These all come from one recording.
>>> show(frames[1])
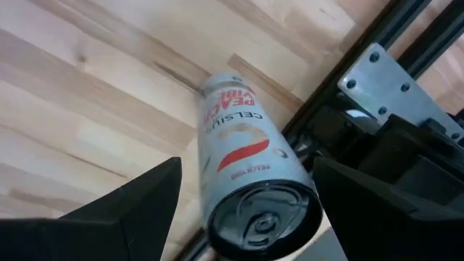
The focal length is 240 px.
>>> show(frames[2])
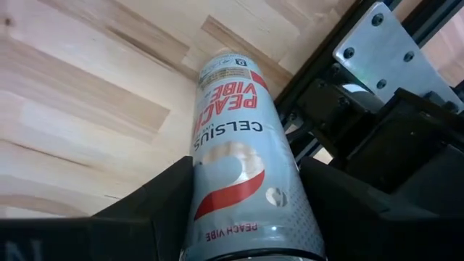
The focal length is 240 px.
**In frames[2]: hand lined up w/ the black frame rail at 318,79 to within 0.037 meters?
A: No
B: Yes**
A

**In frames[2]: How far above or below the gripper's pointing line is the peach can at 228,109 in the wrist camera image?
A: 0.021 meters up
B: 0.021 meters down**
A

